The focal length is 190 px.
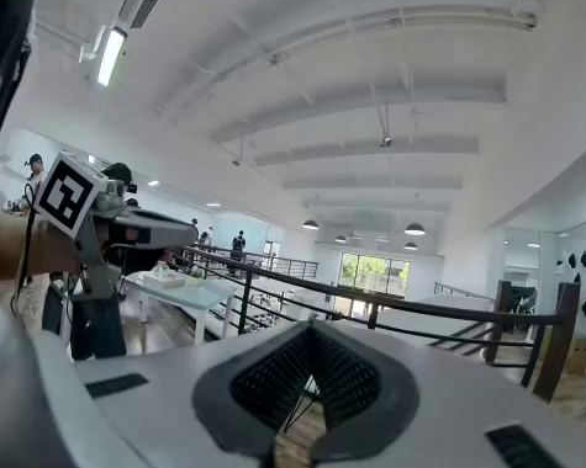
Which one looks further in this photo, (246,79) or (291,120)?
(291,120)

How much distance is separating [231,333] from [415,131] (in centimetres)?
433.9

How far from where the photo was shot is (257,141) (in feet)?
14.44

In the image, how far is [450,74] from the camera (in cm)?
142.4

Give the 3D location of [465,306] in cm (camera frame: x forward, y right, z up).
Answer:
(192.5, 242.8, -107.6)

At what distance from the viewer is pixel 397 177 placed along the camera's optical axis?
4574mm

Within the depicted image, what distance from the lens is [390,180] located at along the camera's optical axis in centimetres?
474.2

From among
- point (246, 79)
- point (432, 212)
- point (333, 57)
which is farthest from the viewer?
point (432, 212)

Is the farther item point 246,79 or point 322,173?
point 322,173

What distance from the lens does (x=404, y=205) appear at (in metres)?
5.57

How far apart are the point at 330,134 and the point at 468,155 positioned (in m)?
3.05

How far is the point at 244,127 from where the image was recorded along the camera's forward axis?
145.31 inches

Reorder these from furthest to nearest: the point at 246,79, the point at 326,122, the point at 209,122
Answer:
the point at 209,122, the point at 326,122, the point at 246,79

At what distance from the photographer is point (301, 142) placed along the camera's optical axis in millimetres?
4144

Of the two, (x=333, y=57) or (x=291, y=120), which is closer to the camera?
(x=333, y=57)

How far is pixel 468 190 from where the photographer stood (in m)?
3.19

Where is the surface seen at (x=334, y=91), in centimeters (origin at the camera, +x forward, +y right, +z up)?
(241.7, 60.8, 223.4)

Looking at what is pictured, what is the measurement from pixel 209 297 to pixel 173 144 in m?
3.98

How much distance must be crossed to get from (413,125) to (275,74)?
2.51 m

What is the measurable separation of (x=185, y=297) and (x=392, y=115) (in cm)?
380.1

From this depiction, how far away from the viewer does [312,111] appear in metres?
2.80

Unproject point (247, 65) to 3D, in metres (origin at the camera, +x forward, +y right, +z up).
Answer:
(1.872, -0.644, 2.135)

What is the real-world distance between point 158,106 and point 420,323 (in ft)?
20.05
